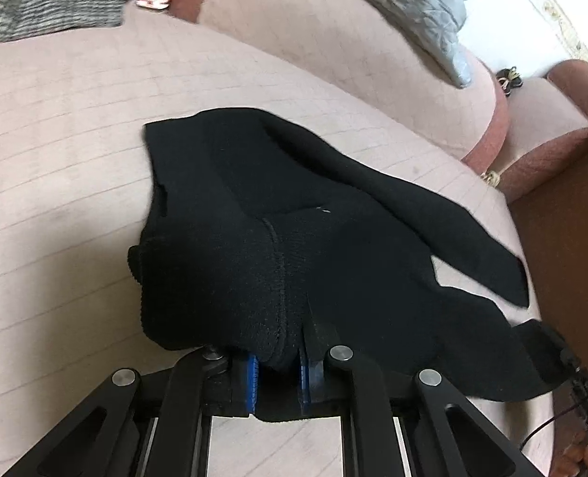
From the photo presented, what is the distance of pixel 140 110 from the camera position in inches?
9.08

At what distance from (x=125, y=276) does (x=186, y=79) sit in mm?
245

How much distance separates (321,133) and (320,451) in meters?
0.325

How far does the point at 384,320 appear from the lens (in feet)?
0.637

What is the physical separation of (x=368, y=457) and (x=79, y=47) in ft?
1.480

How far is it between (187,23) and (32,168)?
395mm

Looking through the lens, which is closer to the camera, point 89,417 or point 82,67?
point 89,417

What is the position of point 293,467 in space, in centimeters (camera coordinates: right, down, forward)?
(0.2, 14.4, 14.1)

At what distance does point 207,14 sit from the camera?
1.292ft

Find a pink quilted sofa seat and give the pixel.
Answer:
(18,185)

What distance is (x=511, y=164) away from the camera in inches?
21.78

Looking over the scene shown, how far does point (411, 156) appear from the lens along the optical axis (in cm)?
42.6

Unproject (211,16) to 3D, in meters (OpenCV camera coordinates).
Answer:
(-0.141, -0.401, 0.398)

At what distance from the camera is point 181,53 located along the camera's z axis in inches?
12.24

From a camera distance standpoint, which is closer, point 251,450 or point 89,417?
point 89,417

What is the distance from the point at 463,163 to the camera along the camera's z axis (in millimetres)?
565

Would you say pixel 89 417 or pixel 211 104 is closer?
pixel 89 417

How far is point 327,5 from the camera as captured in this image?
0.386 metres
